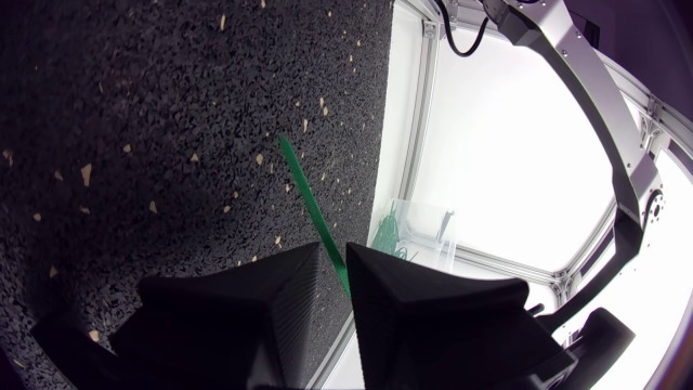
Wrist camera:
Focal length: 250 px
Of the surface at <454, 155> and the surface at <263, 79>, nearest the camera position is the surface at <263, 79>.
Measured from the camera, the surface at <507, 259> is 70.8 centimetres away.
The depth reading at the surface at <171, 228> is 7.3 centimetres.
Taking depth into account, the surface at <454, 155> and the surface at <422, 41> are 32.7 centimetres apart.
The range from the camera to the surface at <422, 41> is 49.2 centimetres.
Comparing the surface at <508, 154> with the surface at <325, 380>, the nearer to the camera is the surface at <325, 380>.
